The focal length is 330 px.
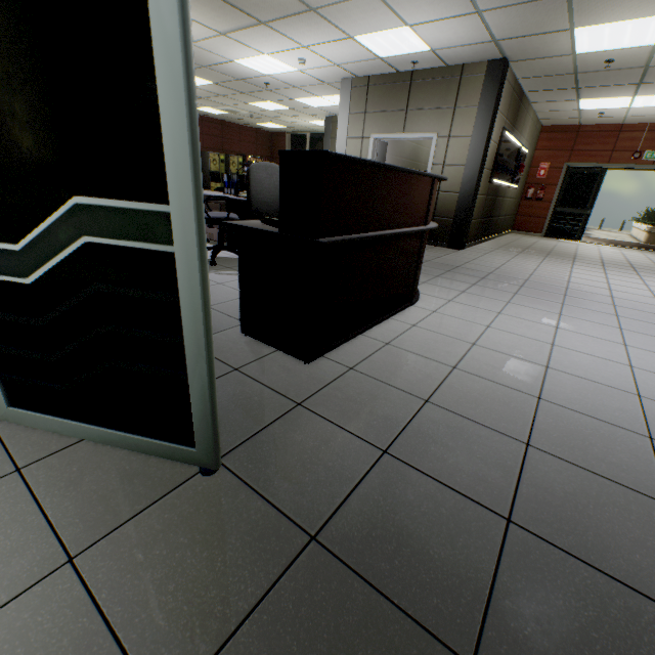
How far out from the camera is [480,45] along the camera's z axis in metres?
5.25

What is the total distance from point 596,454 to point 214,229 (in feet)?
17.4

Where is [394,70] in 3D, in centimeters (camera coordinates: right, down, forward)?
(136, -522, 664)

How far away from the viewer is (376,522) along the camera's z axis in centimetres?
113

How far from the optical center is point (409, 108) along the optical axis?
679 cm

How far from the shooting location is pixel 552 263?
635 cm

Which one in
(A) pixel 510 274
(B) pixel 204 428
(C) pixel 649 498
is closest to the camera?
(B) pixel 204 428

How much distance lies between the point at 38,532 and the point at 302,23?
21.8 feet

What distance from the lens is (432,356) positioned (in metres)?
2.32

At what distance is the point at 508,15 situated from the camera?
4344 mm

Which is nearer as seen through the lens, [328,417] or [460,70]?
[328,417]

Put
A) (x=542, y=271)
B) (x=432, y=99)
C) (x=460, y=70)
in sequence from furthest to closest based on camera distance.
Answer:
(x=432, y=99) → (x=460, y=70) → (x=542, y=271)

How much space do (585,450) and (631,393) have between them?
888 millimetres

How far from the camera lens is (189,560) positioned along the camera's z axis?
3.20ft

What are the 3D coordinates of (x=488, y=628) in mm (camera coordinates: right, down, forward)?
(432, 807, 877)

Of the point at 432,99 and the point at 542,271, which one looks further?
the point at 432,99

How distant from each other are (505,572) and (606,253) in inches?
407

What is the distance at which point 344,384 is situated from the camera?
1907 millimetres

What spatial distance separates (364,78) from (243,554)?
28.7ft

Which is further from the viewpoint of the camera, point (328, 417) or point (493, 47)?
point (493, 47)

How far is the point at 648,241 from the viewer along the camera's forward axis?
1856 centimetres

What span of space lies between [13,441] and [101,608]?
0.88 meters

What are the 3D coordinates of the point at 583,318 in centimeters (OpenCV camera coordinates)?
(264, -9, 337)
